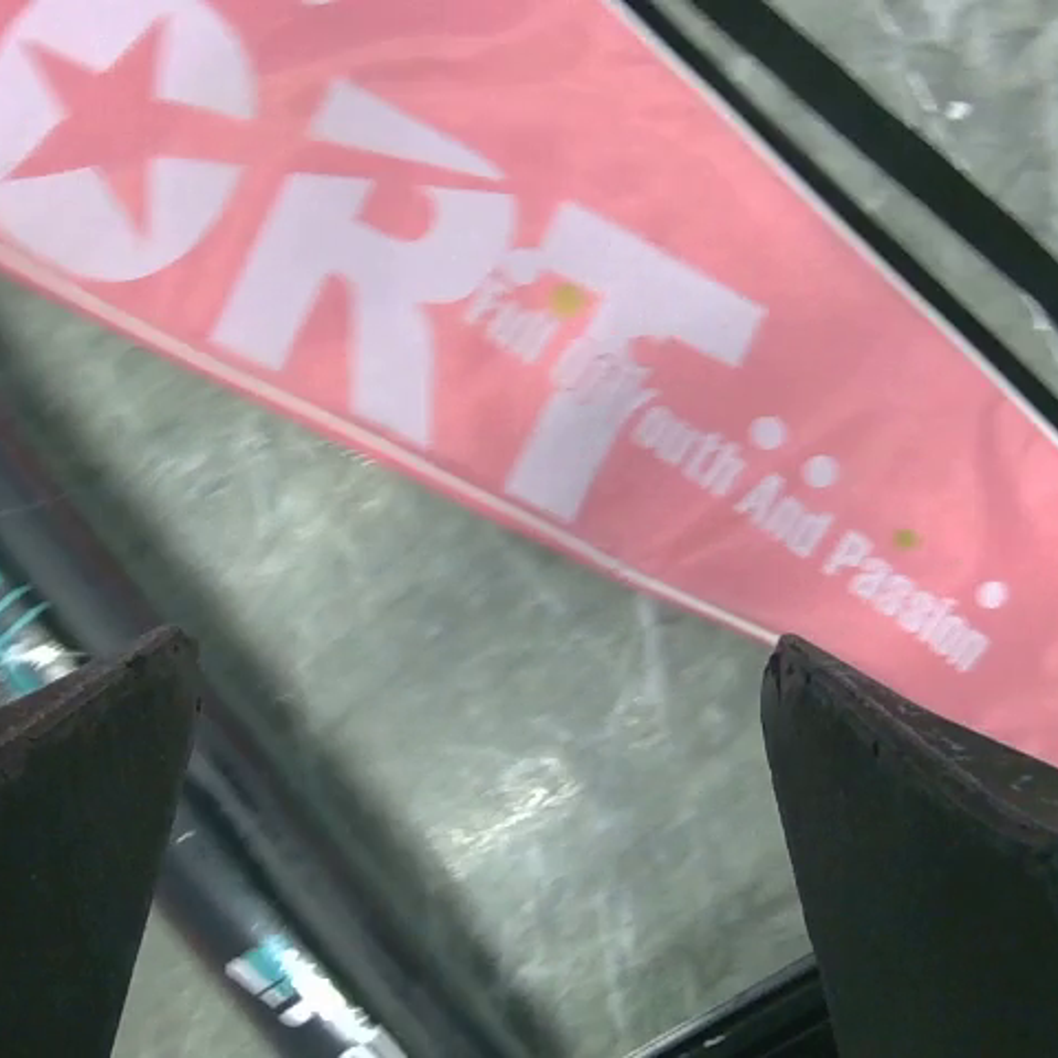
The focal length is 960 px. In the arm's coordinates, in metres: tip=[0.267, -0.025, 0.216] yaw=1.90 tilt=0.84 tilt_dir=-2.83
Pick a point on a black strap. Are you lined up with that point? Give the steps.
Black strap: at (823, 87)
Going straight down, the gripper lands at: (492, 556)
Offset right in the image ≈ 0.120 m
Offset up in the image ≈ 0.174 m
Image right, in the arm's axes = (cos(yaw), sin(yaw)) = (cos(1.90), sin(1.90)) = (-0.323, 0.946)
Image up, in the arm's axes = (-sin(yaw), cos(yaw)) = (-0.946, -0.323)
Move = offset right × image right + offset up × image up = 0.120 × (-0.323, 0.946) + 0.174 × (-0.946, -0.323) = (-0.203, 0.057) m
New position = tip + move = (0.267, -0.025) + (-0.203, 0.057) = (0.064, 0.032) m
Distance to move = √((-0.203)² + 0.057²) = 0.211 m
Lined up (within 0.02 m)? 0.211 ≥ 0.02, so no
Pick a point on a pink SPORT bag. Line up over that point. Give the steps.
Pink SPORT bag: at (428, 210)
Going straight down, the gripper lands at: (492, 556)
Offset right in the image ≈ -0.023 m
Offset up in the image ≈ 0.123 m
Image right, in the arm's axes = (cos(yaw), sin(yaw)) = (cos(1.90), sin(1.90)) = (-0.323, 0.946)
Image up, in the arm's axes = (-sin(yaw), cos(yaw)) = (-0.946, -0.323)
Move = offset right × image right + offset up × image up = -0.023 × (-0.323, 0.946) + 0.123 × (-0.946, -0.323) = (-0.109, -0.061) m
New position = tip + move = (0.267, -0.025) + (-0.109, -0.061) = (0.158, -0.086) m
Distance to move = √((-0.109)² + (-0.061)²) = 0.125 m
Lined up before moving (within 0.02 m)? 0.125 ≥ 0.02, so no
